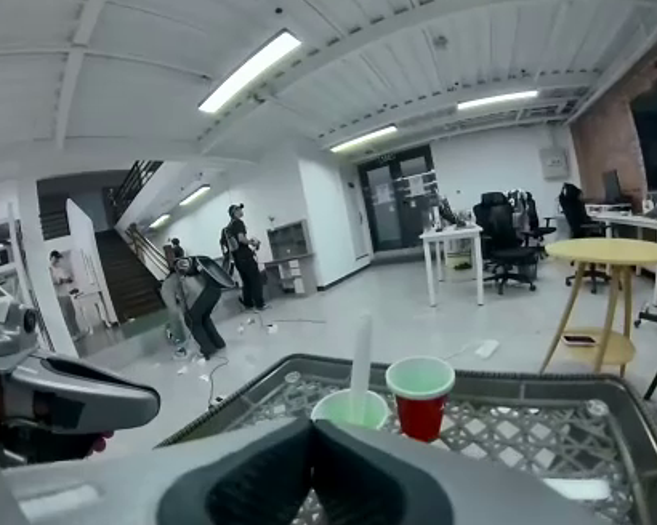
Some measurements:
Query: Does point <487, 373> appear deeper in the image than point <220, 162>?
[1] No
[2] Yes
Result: 1
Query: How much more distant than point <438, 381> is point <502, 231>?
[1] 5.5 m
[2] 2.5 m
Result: 2
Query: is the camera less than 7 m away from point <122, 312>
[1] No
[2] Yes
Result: 2
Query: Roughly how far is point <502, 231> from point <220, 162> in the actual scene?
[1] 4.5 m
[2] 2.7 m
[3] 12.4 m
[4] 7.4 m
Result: 1
